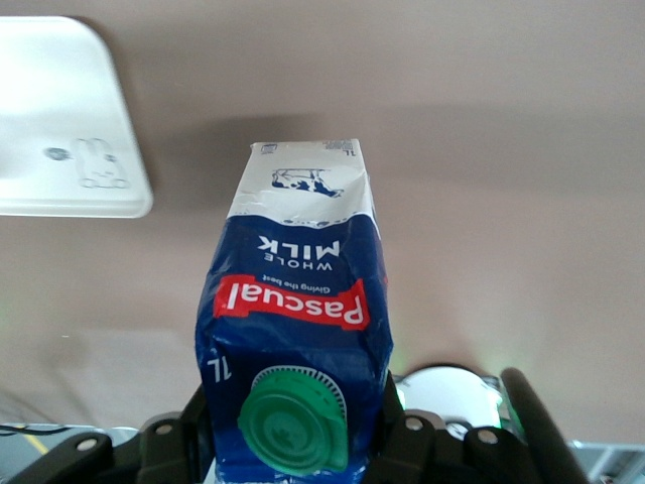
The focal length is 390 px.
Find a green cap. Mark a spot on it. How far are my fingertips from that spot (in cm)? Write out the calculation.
Where the fingertips would meet: pixel (299, 385), depth ≈ 16.4 cm
Green cap: pixel (292, 424), depth ≈ 11.8 cm
Ahead = object depth - fingertip depth = 11.8 - 16.4 = -4.6 cm
Right of the fingertips ≈ 0.1 cm
Down from the fingertips ≈ -0.5 cm
Distance = √(ahead² + right² + down²) = √((-4.6)² + 0.1² + (-0.5)²) = 4.6 cm
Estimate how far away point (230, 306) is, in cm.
12.9
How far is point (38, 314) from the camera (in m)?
0.640
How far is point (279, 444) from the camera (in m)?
0.122
